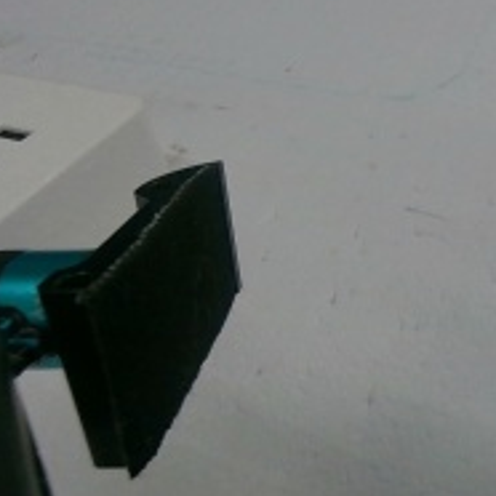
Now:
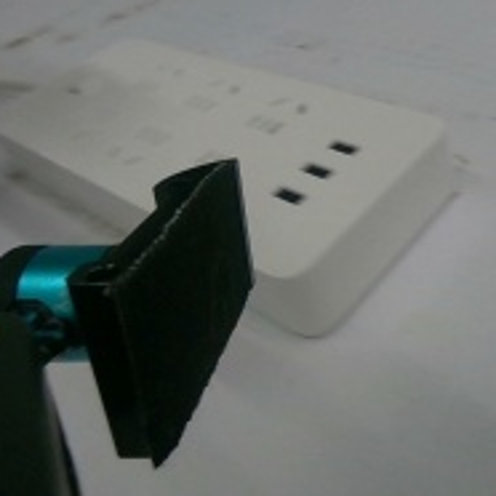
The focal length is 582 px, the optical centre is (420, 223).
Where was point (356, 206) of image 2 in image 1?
[17, 194]
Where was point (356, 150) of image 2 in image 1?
[26, 136]
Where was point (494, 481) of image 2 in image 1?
[198, 484]
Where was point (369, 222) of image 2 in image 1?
[38, 212]
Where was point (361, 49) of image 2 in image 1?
[68, 45]
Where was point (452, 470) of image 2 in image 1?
[146, 484]
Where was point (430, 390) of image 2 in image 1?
hidden
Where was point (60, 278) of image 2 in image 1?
on the gripper
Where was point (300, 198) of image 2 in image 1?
out of view
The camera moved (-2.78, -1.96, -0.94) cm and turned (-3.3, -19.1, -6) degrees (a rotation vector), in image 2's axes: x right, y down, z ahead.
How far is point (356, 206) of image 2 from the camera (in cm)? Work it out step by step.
Match in image 1: (17, 194)
Lens distortion: small
With the camera's turn undone = (17, 194) rotated by (3.3, 19.1, 6) degrees = (262, 140)
Disparity in x = 262 − 356 = -94 px
Pixels from centre = 262 − 420 = -158 px
Depth = (focal length × move right − pixels from centre × move ahead) / disparity = (582 × (-2.78) − (-158) × (-0.94)) / (-94) = (-1617.96 − 148.52) / (-94) = -1766.48 / (-94) = 18.8 cm
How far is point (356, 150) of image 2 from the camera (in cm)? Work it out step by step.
Match in image 1: (26, 136)
Lens distortion: small
With the camera's turn undone = (26, 136) rotated by (3.3, 19.1, 6) degrees = (272, 90)
Disparity in x = 272 − 356 = -84 px
Pixels from centre = 272 − 420 = -148 px
Depth = (focal length × move right − pixels from centre × move ahead) / disparity = (582 × (-2.78) − (-148) × (-0.94)) / (-84) = (-1617.96 − 139.12) / (-84) = -1757.08 / (-84) = 20.9 cm
